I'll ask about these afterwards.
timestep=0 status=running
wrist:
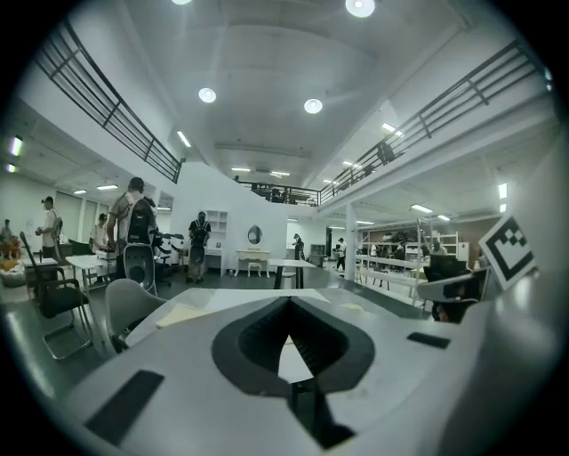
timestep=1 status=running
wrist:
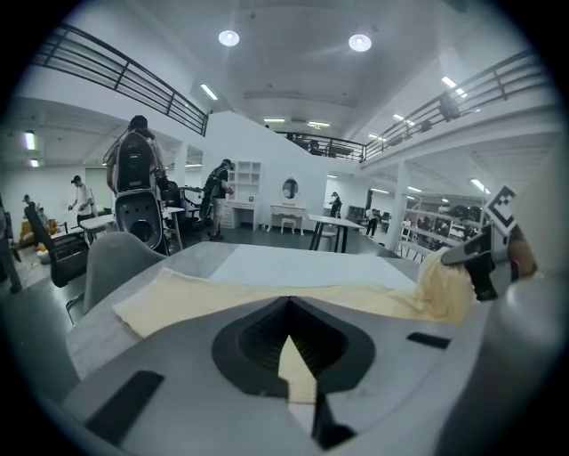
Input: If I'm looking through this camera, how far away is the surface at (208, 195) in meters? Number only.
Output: 2.36
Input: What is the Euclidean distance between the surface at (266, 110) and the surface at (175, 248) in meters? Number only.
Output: 7.97
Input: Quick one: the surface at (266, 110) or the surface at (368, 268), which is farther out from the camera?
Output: surface at (266, 110)
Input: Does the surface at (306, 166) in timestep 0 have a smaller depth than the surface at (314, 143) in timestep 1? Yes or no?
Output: no
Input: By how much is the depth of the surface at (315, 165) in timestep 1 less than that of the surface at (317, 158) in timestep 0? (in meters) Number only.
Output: 3.01
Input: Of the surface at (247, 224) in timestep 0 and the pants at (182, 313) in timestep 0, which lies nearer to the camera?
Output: pants at (182, 313) in timestep 0
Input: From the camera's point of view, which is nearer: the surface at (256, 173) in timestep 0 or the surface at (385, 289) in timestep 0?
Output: surface at (385, 289) in timestep 0
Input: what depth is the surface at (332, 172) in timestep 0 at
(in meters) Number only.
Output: 7.56
